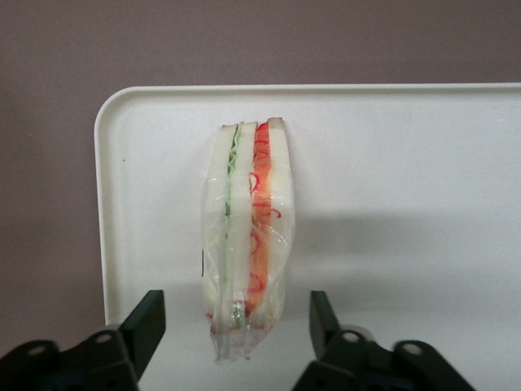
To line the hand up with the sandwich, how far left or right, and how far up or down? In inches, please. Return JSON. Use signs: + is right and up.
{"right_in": 0.2, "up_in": 1.1}

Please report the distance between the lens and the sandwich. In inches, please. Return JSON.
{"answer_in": 6.4}

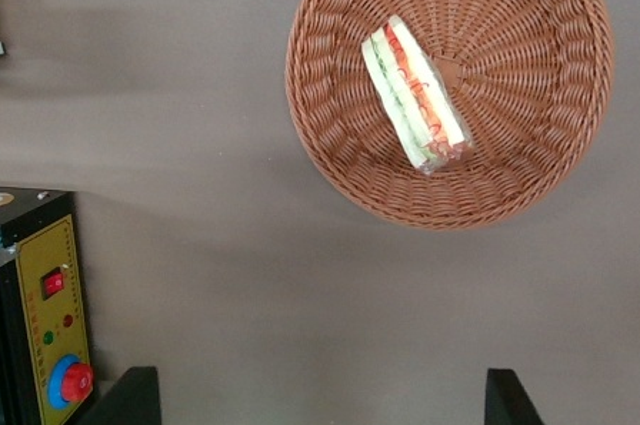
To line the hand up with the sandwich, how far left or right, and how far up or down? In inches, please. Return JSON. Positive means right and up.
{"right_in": 2.1, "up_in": 3.5}

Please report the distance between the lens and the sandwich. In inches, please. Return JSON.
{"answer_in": 18.5}

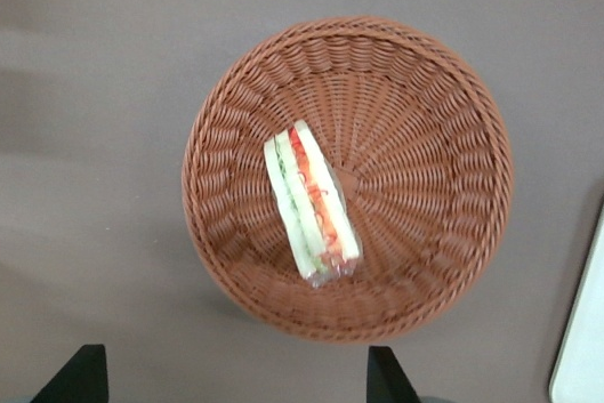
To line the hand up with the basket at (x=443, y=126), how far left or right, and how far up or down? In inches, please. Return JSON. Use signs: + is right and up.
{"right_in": 6.9, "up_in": 3.5}

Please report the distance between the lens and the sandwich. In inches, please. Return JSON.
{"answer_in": 14.0}

